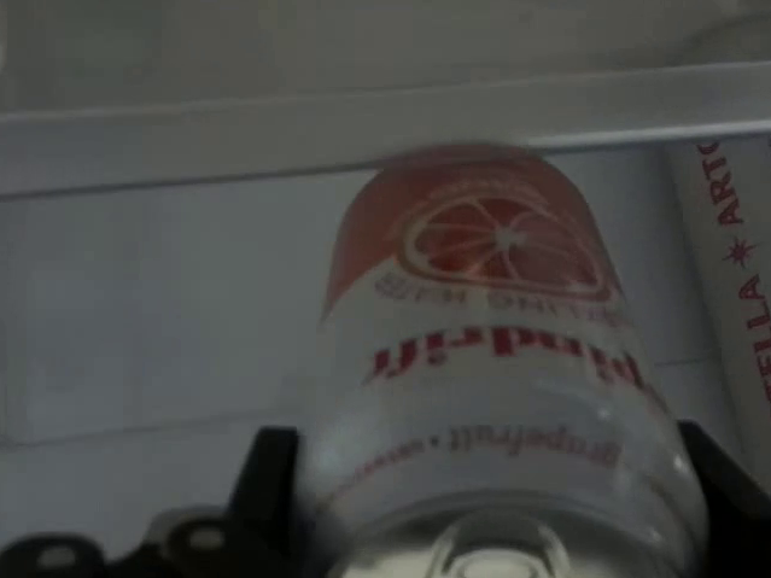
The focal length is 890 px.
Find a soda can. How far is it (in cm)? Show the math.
Location: (495, 396)
Opposite edges: (308, 406), (665, 406)
Size in pixels = 665 − 308 = 357 px
True size ≈ 5.7 cm
Distance from the camera = focal length × true size ÷ size in pixels = 890 × 5.7 ÷ 357 = 14.2 cm
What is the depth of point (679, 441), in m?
0.138
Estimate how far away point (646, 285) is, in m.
0.308
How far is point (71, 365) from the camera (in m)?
0.286
